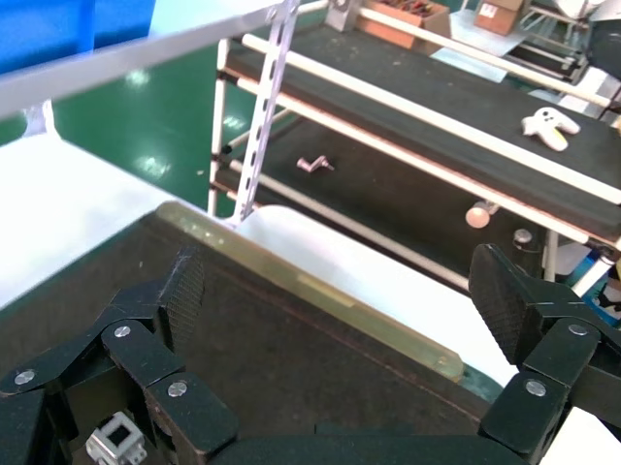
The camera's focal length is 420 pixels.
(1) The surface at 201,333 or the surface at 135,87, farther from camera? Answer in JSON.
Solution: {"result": "surface at 135,87"}
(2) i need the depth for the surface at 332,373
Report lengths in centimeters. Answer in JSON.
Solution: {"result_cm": 44.6}
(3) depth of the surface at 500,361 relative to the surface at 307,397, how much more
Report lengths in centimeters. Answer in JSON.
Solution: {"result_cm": 13.4}
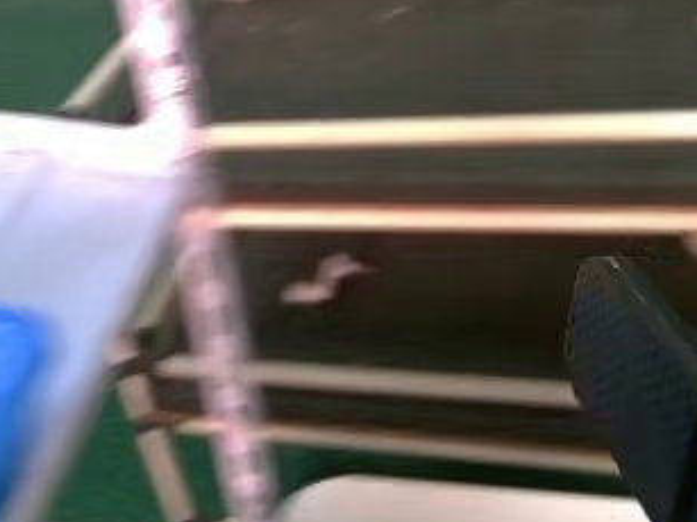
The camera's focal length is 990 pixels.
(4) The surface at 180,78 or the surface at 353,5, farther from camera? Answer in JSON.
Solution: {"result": "surface at 353,5"}
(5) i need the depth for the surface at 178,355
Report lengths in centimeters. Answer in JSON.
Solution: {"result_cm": 139.4}
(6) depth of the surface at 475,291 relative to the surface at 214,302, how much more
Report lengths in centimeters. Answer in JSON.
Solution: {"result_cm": 81.3}
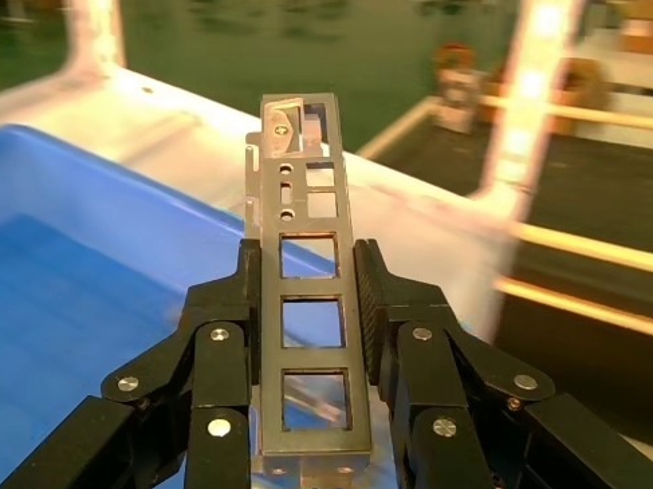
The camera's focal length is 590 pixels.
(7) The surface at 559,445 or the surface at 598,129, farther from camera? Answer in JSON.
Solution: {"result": "surface at 598,129"}
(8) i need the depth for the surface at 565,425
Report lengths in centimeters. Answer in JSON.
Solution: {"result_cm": 9.8}
